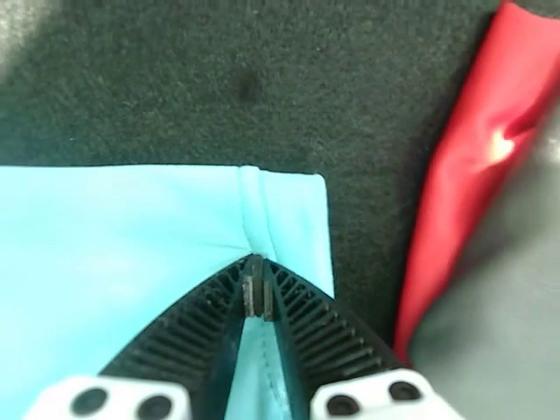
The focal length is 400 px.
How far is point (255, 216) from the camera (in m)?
0.130
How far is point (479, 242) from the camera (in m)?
0.115
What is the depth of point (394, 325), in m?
0.147
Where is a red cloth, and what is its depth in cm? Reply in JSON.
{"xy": [455, 201], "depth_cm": 12.3}
